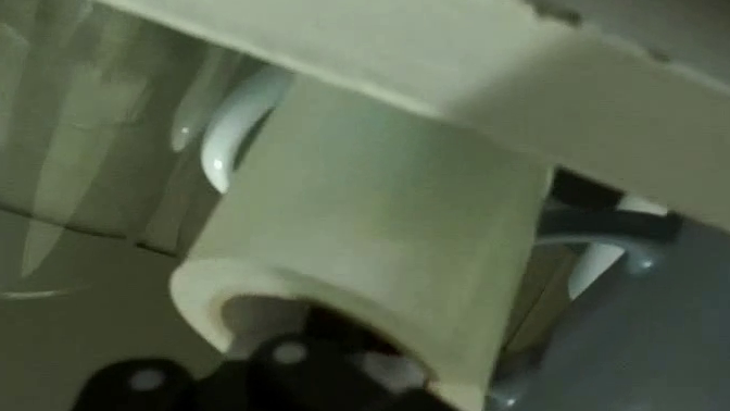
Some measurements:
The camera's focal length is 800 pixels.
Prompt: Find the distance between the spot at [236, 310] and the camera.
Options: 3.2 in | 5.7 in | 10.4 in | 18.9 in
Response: 5.7 in

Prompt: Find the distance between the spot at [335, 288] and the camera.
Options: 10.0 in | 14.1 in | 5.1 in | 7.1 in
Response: 5.1 in

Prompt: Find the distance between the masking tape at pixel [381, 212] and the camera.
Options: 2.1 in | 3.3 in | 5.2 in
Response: 5.2 in

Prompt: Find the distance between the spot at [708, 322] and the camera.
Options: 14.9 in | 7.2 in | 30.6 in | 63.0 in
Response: 7.2 in

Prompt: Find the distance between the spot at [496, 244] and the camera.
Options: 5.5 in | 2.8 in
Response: 5.5 in

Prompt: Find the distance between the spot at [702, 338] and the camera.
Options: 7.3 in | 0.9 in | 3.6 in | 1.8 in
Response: 7.3 in

